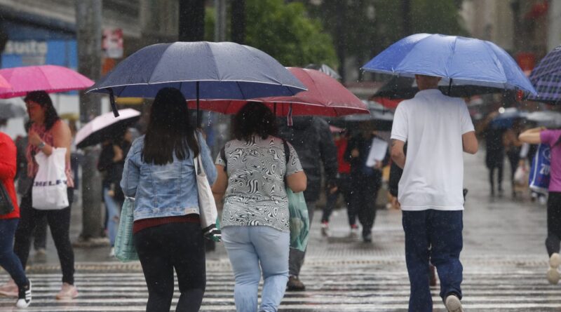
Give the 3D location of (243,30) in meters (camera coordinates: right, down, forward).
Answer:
(-0.49, -1.67, 27.55)

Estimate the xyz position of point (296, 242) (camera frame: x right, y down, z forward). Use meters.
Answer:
(0.11, 0.60, 14.26)

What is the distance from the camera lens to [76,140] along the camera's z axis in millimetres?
25891

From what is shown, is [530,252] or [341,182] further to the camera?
[341,182]

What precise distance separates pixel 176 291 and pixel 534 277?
387 centimetres

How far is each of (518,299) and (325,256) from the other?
27.0 ft

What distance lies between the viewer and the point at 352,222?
1299 inches

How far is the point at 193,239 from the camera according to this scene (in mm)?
11961

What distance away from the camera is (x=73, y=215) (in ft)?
130

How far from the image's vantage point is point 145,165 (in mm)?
12039

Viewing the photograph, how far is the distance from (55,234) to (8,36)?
142ft

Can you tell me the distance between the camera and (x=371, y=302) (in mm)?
17953

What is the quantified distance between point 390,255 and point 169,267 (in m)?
14.4

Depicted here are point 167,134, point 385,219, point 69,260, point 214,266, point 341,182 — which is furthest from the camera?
point 385,219

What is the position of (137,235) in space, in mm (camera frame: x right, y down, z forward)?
(-832, 460, 12016)

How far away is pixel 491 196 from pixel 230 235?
3819 centimetres

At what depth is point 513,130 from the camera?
55187 millimetres

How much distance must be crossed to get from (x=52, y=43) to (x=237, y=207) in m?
47.5

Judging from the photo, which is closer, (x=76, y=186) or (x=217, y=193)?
(x=217, y=193)

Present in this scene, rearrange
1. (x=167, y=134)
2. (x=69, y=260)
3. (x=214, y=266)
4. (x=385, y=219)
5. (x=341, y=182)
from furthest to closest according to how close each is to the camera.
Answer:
(x=385, y=219), (x=341, y=182), (x=214, y=266), (x=69, y=260), (x=167, y=134)

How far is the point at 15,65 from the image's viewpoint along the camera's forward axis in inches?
2347

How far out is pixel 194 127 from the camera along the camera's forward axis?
40.8 ft

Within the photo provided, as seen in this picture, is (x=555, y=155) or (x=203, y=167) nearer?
(x=203, y=167)
